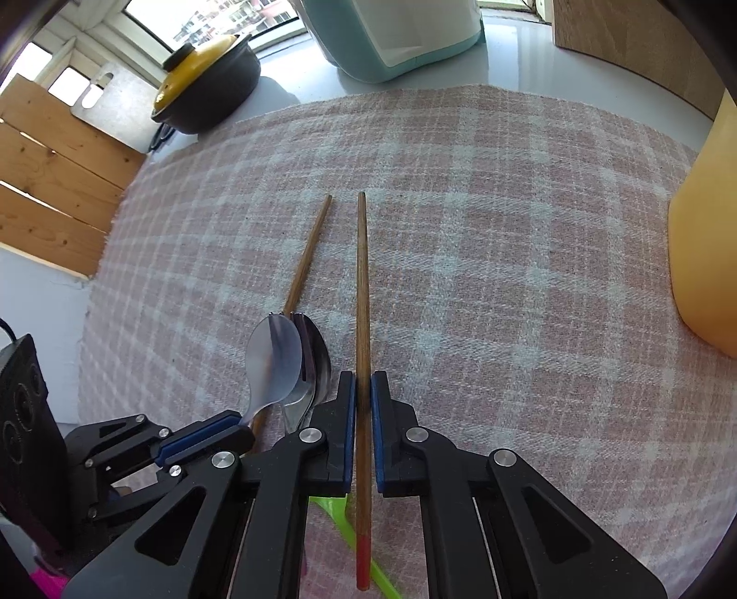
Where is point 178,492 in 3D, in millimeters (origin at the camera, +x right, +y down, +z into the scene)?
(-46, 47, 48)

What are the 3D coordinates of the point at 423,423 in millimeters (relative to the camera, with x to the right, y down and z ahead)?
(29, 56, 125)

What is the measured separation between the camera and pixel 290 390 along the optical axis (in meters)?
0.140

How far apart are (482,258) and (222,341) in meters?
0.173

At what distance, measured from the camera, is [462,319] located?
13.0cm

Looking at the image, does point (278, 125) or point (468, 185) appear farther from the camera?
point (278, 125)

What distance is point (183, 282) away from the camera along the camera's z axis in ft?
0.704

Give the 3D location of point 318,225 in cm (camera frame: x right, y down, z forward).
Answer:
(-2.8, -5.0, 17.0)

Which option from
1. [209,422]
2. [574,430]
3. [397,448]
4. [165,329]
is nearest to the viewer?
[397,448]

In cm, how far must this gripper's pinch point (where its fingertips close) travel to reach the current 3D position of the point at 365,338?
2.2

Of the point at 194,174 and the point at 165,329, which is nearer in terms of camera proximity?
the point at 165,329

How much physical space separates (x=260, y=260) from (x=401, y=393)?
12.6 centimetres

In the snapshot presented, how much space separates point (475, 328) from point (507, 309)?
1.8 cm

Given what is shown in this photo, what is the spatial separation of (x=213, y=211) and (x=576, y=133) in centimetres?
29.4

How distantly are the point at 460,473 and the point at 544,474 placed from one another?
0.080 metres

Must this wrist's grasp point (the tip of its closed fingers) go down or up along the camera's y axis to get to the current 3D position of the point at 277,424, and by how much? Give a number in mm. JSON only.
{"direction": "down", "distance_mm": 33}

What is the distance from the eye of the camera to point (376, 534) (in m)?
0.118

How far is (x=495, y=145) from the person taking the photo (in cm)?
14.0

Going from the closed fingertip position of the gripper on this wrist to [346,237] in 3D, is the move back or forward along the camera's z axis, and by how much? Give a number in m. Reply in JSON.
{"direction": "forward", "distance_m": 0.033}

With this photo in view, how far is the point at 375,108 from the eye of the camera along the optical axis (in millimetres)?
180

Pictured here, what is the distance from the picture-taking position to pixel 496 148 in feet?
0.459

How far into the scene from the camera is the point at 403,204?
0.153 metres

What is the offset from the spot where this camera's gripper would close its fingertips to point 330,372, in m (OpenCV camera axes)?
(-0.018, -0.002, 0.013)

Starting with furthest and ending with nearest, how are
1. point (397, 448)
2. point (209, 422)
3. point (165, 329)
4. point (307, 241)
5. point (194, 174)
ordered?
point (194, 174) > point (165, 329) > point (307, 241) > point (209, 422) > point (397, 448)

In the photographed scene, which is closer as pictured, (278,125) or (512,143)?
(512,143)

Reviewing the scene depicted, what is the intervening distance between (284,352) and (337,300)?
4.0 centimetres

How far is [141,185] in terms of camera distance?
1.109 ft
